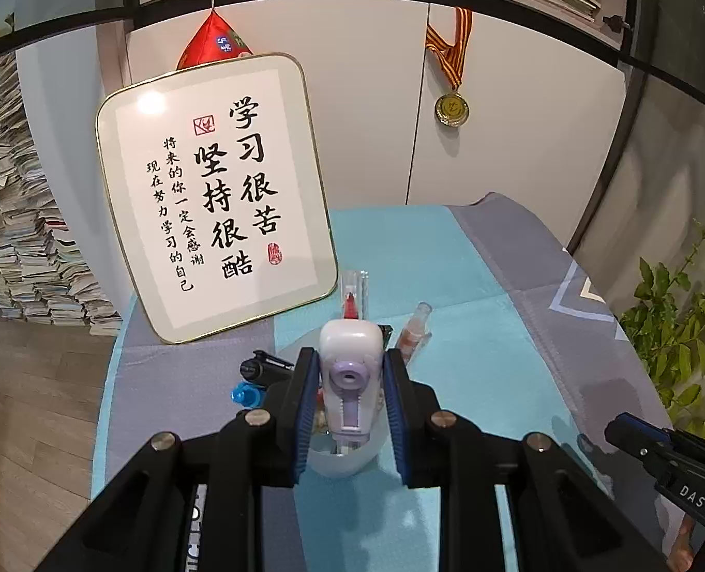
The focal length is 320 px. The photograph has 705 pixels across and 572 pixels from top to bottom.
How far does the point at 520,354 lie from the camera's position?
27.9 cm

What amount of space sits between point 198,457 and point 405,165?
1.990 ft

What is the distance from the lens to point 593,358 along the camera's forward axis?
26.9 centimetres

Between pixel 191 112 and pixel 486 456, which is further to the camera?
pixel 191 112

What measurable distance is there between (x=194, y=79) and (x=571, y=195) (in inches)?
33.44

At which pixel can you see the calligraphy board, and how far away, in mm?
[219, 194], 247 mm

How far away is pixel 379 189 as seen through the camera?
619 mm

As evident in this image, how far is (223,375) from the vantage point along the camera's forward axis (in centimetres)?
25.7

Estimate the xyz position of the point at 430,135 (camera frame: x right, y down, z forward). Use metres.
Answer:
(0.147, -0.285, 0.540)

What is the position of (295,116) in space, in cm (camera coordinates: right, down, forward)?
(-5.1, -15.1, 25.1)

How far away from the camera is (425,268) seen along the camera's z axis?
35.9 centimetres

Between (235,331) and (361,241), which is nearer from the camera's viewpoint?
(235,331)

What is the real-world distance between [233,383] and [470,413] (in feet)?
0.67

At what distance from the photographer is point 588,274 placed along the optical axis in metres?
0.81

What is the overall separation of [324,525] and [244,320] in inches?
7.74

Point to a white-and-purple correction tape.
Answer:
[351,372]

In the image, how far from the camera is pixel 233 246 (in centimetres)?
26.7

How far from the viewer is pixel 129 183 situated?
20.9 cm

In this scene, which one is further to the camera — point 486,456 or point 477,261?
point 477,261
